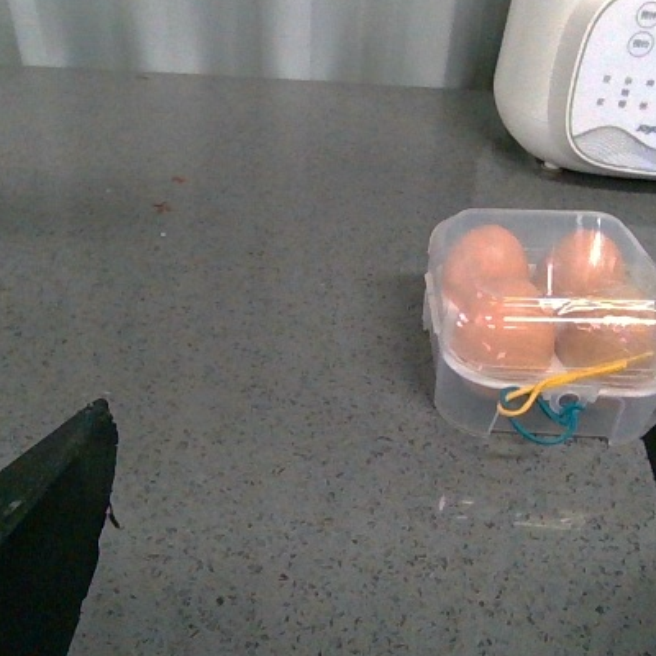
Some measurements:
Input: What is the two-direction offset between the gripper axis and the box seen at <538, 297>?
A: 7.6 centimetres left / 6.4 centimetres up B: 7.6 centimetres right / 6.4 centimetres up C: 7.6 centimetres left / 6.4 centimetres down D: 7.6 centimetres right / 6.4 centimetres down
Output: D
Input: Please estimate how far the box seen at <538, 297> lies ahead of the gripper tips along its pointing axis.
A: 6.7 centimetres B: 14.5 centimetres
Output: B
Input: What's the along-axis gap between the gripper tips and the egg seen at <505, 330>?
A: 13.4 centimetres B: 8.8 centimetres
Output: A
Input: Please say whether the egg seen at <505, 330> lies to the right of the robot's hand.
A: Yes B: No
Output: A
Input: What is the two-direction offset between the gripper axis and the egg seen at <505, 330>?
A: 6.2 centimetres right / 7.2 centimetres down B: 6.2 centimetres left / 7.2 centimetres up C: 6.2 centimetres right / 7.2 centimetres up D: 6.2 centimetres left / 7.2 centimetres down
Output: A
